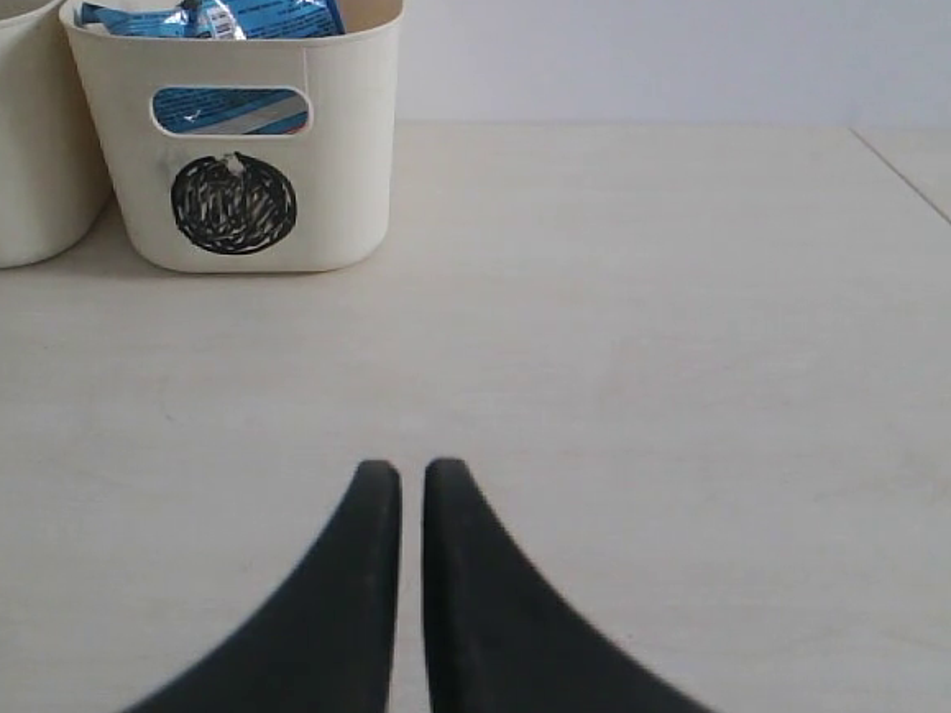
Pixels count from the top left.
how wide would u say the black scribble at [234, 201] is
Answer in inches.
2.7in.
